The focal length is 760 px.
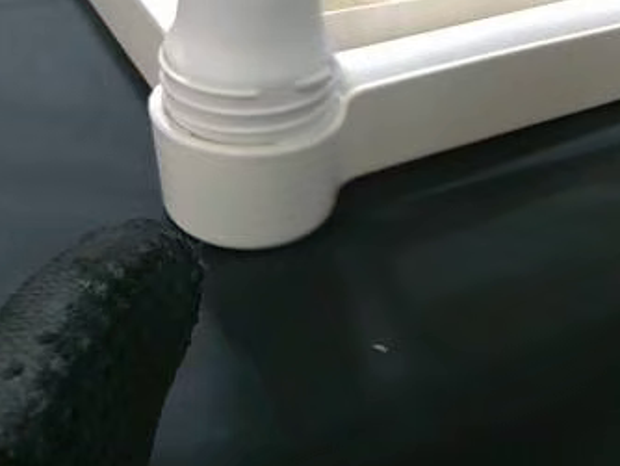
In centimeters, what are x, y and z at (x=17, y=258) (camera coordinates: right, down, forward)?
(-8.0, 0.7, 21.7)

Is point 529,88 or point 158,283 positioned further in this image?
point 529,88

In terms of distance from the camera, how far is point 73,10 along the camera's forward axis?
0.343 m

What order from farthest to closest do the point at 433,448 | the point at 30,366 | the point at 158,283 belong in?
the point at 433,448 > the point at 158,283 > the point at 30,366

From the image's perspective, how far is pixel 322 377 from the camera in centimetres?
18.9

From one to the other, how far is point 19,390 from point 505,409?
154 millimetres

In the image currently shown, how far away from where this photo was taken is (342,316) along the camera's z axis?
0.203 meters

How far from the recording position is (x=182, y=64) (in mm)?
191

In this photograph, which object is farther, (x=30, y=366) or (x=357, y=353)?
(x=357, y=353)

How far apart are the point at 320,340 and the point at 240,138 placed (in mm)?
57

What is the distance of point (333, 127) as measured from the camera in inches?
8.50

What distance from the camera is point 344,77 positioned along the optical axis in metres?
0.233

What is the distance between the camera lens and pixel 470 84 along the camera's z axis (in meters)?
0.250

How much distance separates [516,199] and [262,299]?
0.093m

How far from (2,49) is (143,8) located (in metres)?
0.073

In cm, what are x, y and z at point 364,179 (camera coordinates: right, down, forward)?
(1.8, -1.8, 24.9)

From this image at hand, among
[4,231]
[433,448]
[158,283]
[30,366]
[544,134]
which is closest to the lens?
[30,366]

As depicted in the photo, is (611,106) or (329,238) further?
(611,106)

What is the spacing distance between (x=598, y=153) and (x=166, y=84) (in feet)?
0.521

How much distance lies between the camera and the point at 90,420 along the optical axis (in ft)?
0.230

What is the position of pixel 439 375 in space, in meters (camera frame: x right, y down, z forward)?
(0.033, 0.037, 0.194)

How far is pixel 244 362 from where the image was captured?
7.53 inches

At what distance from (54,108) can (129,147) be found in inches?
1.52
